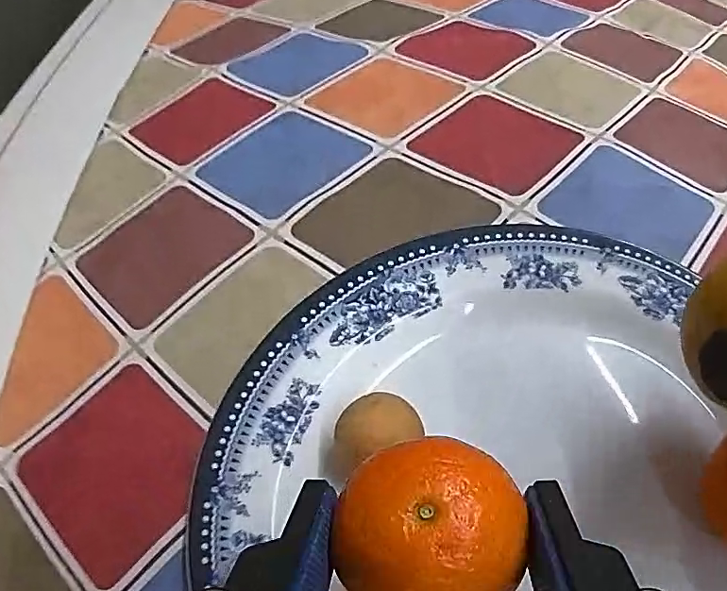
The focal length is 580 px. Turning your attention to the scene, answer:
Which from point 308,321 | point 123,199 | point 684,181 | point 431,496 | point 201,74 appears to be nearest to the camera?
point 431,496

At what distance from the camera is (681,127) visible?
0.937 ft

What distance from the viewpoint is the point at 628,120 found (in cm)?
29.2

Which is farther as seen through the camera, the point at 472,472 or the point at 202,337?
the point at 202,337

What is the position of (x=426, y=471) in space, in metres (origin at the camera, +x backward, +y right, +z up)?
(-0.099, 0.011, -0.031)

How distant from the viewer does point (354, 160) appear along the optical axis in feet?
0.93

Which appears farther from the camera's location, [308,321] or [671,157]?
[671,157]

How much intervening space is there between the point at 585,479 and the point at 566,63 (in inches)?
10.60

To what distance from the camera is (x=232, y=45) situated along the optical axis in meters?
0.38

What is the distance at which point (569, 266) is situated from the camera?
0.700ft

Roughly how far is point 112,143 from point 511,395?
275mm

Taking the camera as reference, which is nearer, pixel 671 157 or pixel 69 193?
pixel 671 157

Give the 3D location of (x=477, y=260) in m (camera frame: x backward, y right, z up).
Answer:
(-0.218, 0.043, 0.014)

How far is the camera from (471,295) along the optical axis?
212mm

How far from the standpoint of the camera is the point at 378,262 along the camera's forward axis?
218 mm

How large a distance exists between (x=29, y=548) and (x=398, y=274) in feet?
0.57

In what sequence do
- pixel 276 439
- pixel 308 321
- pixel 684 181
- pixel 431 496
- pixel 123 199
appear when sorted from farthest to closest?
pixel 123 199, pixel 684 181, pixel 308 321, pixel 276 439, pixel 431 496

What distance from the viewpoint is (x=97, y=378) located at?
0.22 m

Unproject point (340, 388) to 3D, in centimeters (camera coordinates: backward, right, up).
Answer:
(-19.4, -0.8, -3.1)

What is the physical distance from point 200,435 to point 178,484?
0.065ft

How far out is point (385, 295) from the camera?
0.21m

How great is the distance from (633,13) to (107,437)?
1.482 feet

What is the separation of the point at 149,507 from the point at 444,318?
0.12 meters
